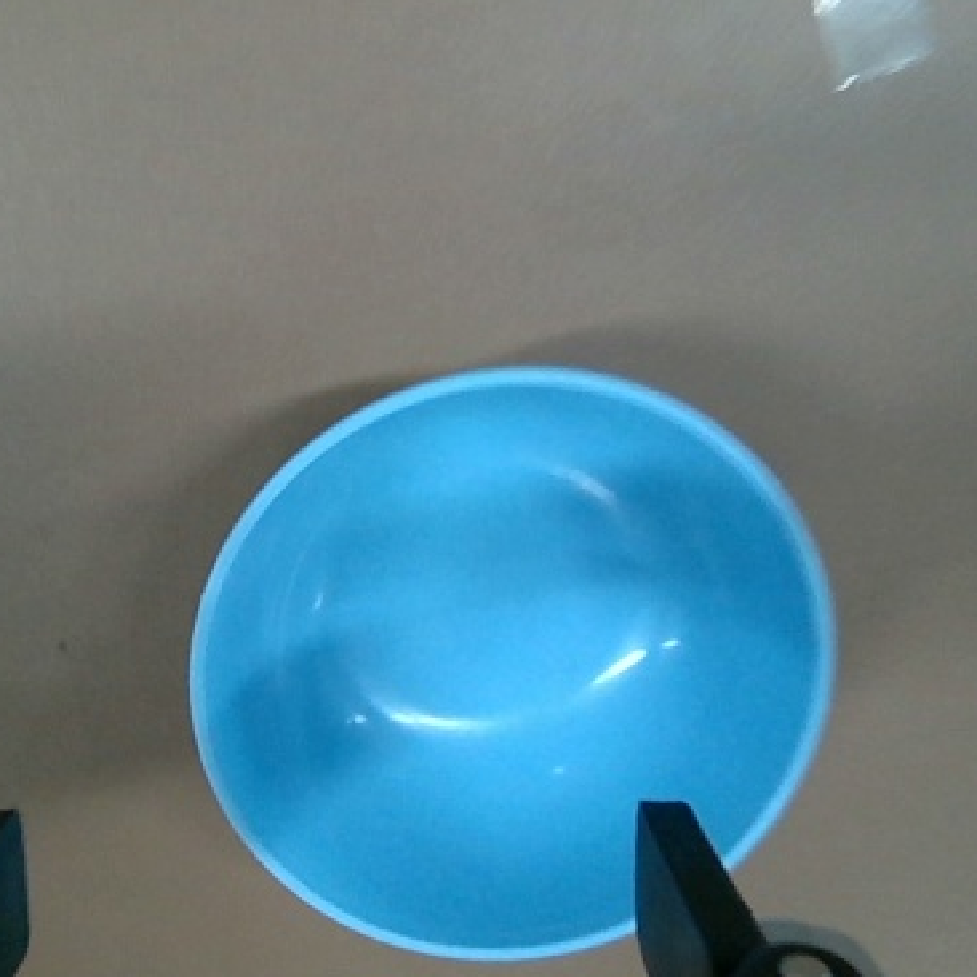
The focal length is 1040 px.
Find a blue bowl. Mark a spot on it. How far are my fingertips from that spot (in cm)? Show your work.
Where the fingertips would meet: at (335, 827), depth ≈ 16.4 cm
Blue bowl: at (519, 609), depth ≈ 26.6 cm
Ahead = object depth - fingertip depth = 26.6 - 16.4 = 10.2 cm
Right of the fingertips ≈ 4.1 cm
Down from the fingertips ≈ -1.8 cm
Total distance = √(ahead² + right² + down²) = √(10.2² + 4.1² + (-1.8)²) = 11.1 cm
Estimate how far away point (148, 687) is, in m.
0.28
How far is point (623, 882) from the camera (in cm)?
24.5
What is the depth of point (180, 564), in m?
0.27
